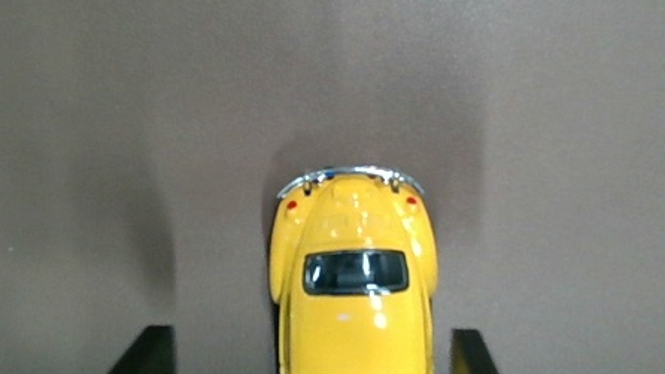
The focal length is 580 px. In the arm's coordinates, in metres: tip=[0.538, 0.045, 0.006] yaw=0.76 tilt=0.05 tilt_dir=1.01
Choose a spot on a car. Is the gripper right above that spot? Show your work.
Car: at (355, 347)
Spot straight below the gripper: (317, 350)
Offset right in the picture ≈ 0.010 m
Offset up in the picture ≈ 0.010 m
Picture right, in the arm's axes = (cos(yaw), sin(yaw)) = (cos(0.76), sin(0.76)) = (0.725, 0.689)
Picture up, in the arm's axes = (-sin(yaw), cos(yaw)) = (-0.689, 0.725)
Move = offset right × picture right + offset up × picture up = 0.010 × (0.725, 0.689) + 0.010 × (-0.689, 0.725) = (0.000, 0.014) m
Goal = tip + move = (0.538, 0.045) + (0.000, 0.014) = (0.538, 0.059) m
Length of the move = √(0.000² + 0.014²) = 0.014 m
Lined up (within 0.02 m)? 0.014 < 0.02, so yes
